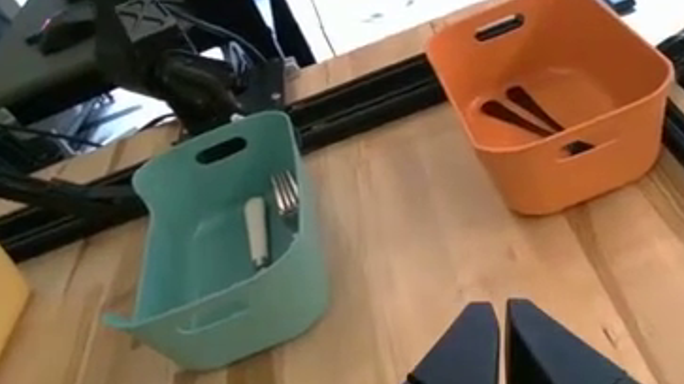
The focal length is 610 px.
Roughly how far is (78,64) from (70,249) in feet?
1.07

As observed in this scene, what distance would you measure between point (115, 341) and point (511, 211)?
0.34 m

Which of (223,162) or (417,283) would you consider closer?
(417,283)

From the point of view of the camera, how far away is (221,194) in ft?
1.89

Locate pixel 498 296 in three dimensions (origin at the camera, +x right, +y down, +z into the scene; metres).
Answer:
(0.106, 0.071, 0.400)

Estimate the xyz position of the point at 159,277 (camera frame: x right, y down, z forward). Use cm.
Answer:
(-14.0, 6.8, 50.5)

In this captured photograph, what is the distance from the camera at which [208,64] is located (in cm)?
58.1

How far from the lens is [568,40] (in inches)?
20.74

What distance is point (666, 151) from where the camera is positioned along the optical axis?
43.2cm

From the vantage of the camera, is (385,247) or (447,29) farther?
(447,29)

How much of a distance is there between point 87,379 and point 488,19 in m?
0.44

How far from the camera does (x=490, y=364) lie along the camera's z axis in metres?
0.07

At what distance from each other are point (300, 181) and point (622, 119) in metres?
0.23

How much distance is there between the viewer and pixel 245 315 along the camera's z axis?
41.4 cm

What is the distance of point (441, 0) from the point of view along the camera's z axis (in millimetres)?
2677

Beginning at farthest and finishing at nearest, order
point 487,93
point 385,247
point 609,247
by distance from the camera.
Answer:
point 487,93, point 385,247, point 609,247

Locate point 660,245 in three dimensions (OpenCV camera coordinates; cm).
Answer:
(21.0, 3.5, 37.6)

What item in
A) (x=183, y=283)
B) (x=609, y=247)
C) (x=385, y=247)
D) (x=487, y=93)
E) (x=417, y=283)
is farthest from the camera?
(x=487, y=93)

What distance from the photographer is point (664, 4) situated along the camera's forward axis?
6.922 feet

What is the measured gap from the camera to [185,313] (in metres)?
0.40

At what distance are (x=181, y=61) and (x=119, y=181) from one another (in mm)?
187

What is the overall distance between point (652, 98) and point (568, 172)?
0.236ft

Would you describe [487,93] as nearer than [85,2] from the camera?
Yes
